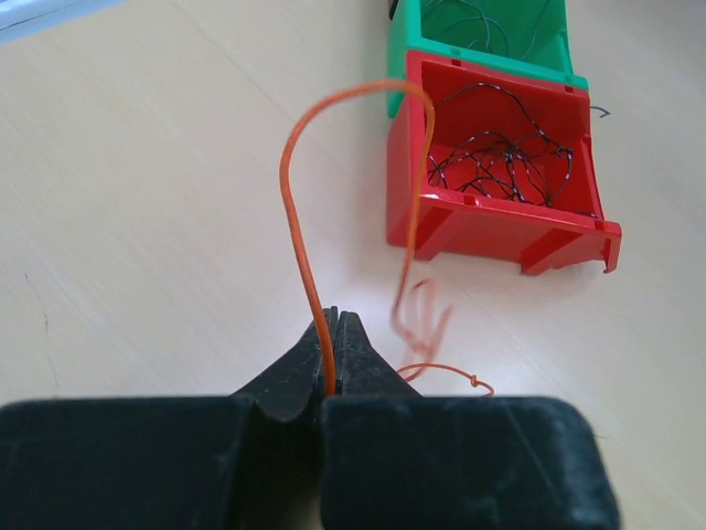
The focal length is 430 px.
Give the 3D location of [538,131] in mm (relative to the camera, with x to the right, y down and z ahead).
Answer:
(139, -106, 327)

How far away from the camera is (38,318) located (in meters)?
0.244

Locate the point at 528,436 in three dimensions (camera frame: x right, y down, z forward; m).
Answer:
(0.013, 0.012, 0.032)

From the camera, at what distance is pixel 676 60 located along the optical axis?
49.6cm

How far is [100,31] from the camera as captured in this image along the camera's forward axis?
32.7cm

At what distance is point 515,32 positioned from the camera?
37.5 cm

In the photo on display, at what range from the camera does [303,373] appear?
9.0 cm

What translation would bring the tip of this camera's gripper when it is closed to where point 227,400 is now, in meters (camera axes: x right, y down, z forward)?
(-0.005, -0.005, -0.113)

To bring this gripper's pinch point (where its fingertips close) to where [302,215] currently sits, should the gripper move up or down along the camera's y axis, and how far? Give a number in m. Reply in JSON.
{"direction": "up", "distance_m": 0.056}

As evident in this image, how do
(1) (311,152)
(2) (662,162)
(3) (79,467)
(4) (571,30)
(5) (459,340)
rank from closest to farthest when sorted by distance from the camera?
(3) (79,467) < (5) (459,340) < (1) (311,152) < (2) (662,162) < (4) (571,30)

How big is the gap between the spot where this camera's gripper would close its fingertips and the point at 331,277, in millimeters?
147

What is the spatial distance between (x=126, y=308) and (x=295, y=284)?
0.103 m

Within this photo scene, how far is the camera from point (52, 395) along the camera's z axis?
0.232m

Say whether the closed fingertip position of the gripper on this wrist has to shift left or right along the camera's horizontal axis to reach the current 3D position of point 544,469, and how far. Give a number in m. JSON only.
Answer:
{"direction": "right", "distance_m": 0.019}

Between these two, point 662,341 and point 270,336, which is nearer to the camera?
point 270,336

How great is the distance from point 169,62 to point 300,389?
0.338 metres

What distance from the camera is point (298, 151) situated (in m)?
0.327

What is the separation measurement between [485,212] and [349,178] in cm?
11.7

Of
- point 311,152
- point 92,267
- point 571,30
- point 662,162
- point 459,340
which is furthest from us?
point 571,30

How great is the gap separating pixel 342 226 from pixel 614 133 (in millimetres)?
306

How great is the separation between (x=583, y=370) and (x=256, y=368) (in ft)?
0.764

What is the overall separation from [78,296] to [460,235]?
242mm

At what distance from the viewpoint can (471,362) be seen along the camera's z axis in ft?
0.971

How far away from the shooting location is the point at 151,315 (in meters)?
0.259

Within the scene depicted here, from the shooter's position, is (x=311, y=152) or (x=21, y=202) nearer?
(x=21, y=202)

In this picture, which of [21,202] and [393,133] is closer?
[21,202]

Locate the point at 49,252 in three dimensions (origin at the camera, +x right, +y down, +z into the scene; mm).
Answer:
(-186, -11, 259)
